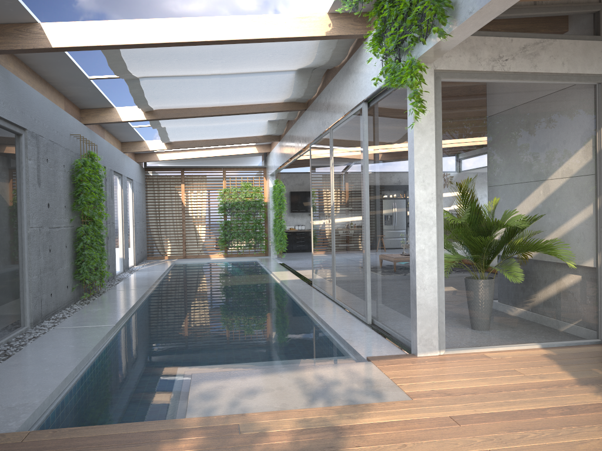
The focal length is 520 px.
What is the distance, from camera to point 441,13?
12.9 ft

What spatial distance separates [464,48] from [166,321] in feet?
16.6

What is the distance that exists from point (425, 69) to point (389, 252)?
2.09m

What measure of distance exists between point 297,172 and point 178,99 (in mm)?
11366

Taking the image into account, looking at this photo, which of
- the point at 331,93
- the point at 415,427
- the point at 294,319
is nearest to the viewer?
the point at 415,427

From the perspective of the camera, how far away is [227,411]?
11.7 feet

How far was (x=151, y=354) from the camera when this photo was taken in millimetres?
5436

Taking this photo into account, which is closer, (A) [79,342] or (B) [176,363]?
(B) [176,363]

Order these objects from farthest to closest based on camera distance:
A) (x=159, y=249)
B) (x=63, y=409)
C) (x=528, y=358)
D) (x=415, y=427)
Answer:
1. (x=159, y=249)
2. (x=528, y=358)
3. (x=63, y=409)
4. (x=415, y=427)

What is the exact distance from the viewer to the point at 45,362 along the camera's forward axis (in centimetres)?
494

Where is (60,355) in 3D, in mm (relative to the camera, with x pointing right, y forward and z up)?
(-2386, 5167, -1291)

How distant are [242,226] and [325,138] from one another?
9701mm

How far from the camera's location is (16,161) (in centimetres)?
629

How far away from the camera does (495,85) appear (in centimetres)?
497

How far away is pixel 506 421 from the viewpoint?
10.8 feet

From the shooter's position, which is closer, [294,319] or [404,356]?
[404,356]

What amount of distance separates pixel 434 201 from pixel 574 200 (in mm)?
1482

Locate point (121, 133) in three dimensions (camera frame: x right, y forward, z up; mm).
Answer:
(-4228, 12315, 2187)

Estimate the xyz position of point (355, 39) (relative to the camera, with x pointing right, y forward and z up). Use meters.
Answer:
(0.69, 6.58, 2.36)

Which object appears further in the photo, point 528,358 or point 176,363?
point 176,363

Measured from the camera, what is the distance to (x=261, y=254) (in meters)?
18.0

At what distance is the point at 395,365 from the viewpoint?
4.55m

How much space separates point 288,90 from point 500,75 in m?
4.64
